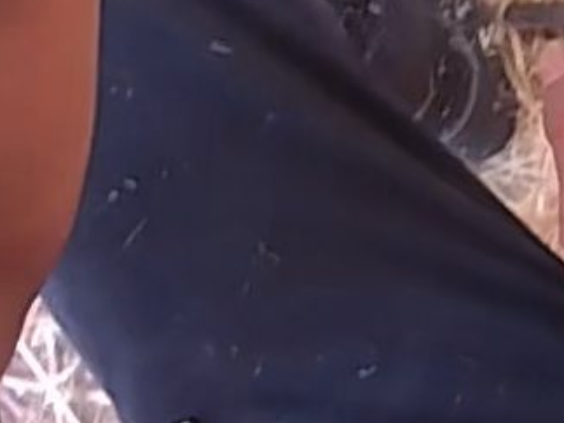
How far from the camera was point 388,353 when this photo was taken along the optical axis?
0.405 m

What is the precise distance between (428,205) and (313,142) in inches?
1.86

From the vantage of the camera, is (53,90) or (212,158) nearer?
(53,90)

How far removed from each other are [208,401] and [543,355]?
12.8 cm

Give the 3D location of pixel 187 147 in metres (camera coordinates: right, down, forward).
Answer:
(-0.032, -0.022, 0.385)

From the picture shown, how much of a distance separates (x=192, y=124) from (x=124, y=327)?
3.29 inches

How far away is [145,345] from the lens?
0.416 m

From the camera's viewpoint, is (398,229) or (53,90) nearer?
(53,90)

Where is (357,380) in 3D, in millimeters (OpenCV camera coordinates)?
(28, 63, 410)

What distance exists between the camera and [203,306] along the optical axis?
1.326 ft

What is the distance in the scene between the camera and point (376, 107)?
0.389m

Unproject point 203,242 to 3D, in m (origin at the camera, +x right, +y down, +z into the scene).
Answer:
(-0.027, 0.011, 0.395)

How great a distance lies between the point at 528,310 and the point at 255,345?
10.1 cm

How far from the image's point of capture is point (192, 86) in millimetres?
377

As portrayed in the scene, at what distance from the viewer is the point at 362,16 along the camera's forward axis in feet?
1.805

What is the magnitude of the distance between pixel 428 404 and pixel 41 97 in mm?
233

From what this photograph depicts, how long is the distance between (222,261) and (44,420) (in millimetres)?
499

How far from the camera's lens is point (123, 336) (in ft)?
1.365

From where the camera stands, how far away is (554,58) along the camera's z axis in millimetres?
342

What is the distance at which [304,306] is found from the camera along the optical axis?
401mm
